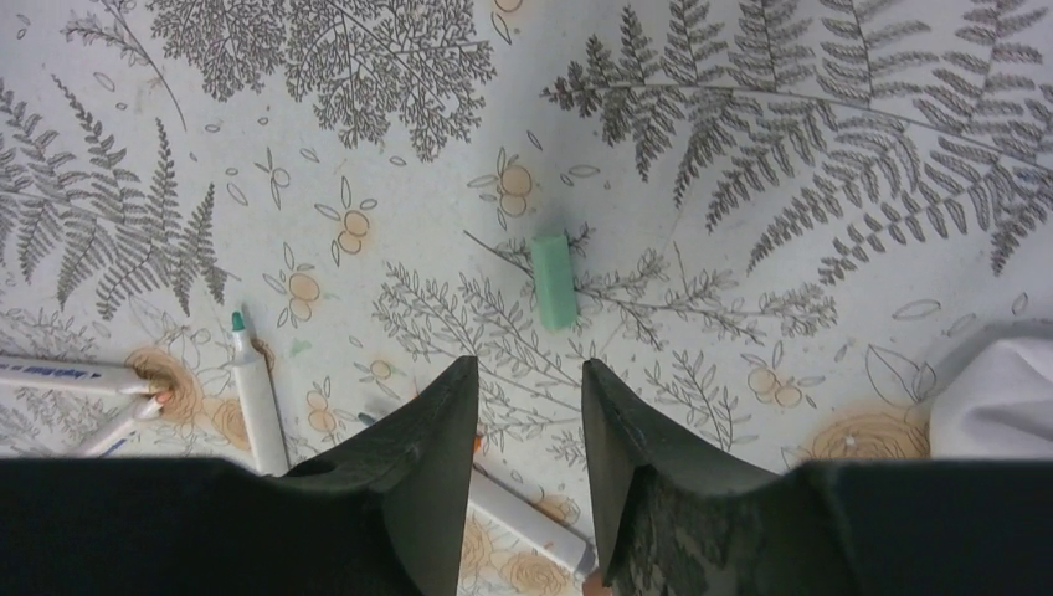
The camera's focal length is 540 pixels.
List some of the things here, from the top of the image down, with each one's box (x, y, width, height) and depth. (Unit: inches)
1. green rectangular block: [530, 235, 47, 97]; 7.0 in
2. white marker: [231, 312, 60, 164]; 8.5 in
3. white cloth: [930, 338, 123, 120]; 6.1 in
4. white marker: [0, 355, 170, 40]; 9.7 in
5. white marker: [68, 392, 103, 65]; 9.8 in
6. white marker: [359, 412, 237, 167]; 8.4 in

